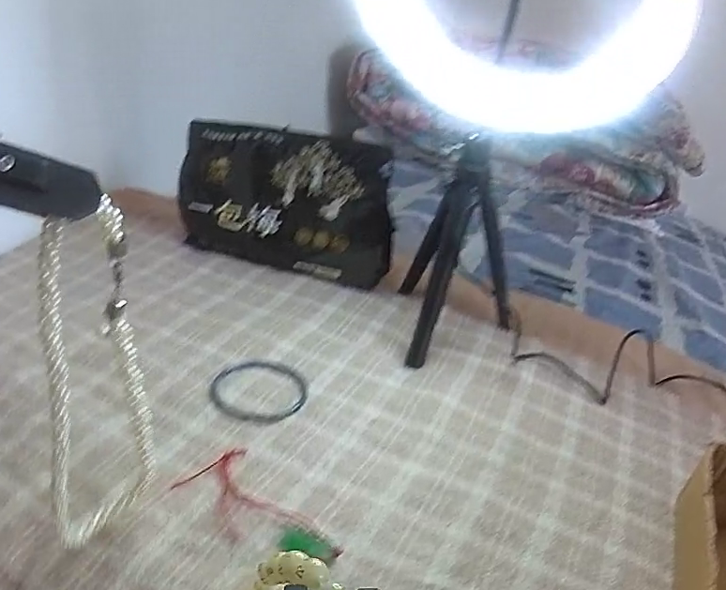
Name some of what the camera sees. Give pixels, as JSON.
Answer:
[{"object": "pearl necklace", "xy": [101, 371]}]

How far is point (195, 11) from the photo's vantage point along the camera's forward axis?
784mm

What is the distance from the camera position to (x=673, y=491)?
1.239 ft

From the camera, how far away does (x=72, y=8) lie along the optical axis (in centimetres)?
58.2

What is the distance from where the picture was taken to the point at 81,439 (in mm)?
341

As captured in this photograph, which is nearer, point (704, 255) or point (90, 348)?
point (90, 348)

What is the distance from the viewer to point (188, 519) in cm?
29.7

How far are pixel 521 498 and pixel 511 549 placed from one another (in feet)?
0.154

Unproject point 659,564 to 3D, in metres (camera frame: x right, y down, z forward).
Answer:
(0.198, 0.160, 0.309)

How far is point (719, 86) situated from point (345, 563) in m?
1.608

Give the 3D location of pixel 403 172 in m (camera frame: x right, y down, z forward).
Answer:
(0.082, -0.248, 1.138)

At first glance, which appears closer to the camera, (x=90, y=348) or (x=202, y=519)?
(x=202, y=519)

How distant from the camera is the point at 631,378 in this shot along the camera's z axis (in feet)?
1.689

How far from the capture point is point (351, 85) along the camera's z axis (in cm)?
121.2

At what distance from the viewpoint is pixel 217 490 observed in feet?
1.051

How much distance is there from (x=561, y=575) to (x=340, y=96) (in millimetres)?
1214

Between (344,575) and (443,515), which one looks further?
(443,515)

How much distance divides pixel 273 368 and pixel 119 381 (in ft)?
0.391
